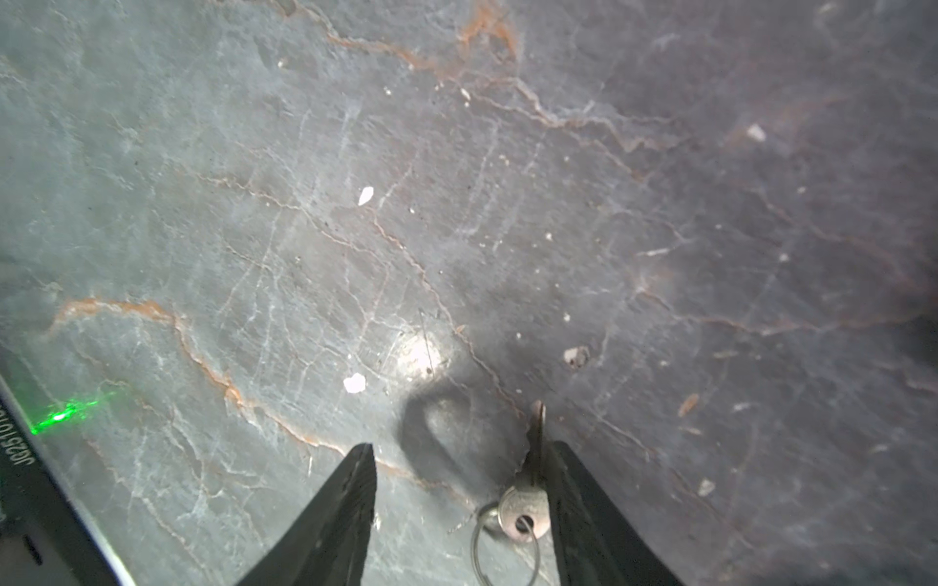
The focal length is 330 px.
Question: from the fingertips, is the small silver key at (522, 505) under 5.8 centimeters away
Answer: yes

